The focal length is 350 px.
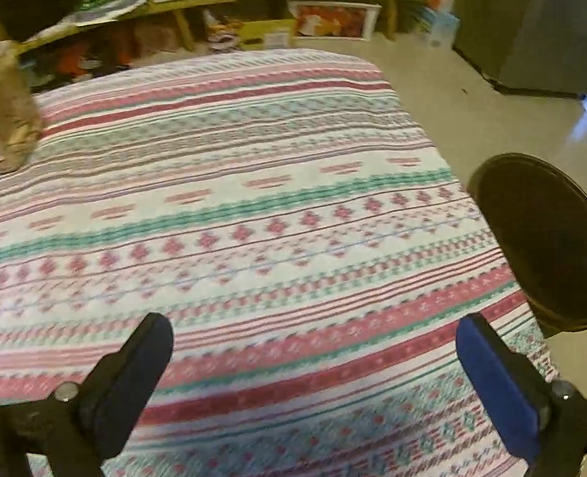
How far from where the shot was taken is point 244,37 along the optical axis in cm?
89.5

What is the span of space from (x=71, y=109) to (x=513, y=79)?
1318 millimetres

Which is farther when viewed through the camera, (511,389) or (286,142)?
(286,142)

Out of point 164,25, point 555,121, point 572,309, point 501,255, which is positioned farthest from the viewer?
point 555,121

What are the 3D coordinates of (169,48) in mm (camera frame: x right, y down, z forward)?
(-418, -615, 967)

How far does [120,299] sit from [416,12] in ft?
4.660

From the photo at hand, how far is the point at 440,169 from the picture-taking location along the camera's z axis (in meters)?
0.330

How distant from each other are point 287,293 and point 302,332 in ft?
0.099

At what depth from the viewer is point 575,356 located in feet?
1.666

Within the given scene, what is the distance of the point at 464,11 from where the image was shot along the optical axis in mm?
1010

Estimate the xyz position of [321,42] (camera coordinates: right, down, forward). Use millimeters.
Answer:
(90, -672, 1060)

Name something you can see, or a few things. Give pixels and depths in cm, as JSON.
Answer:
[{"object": "striped tablecloth", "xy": [216, 233], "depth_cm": 26.6}]

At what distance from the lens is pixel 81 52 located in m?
0.796

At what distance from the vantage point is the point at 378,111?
37.4 centimetres

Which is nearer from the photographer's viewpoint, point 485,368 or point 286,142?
point 485,368

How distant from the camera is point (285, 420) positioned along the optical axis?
0.636 feet

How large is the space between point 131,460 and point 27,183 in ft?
0.901

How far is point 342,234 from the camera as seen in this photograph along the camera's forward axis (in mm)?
272
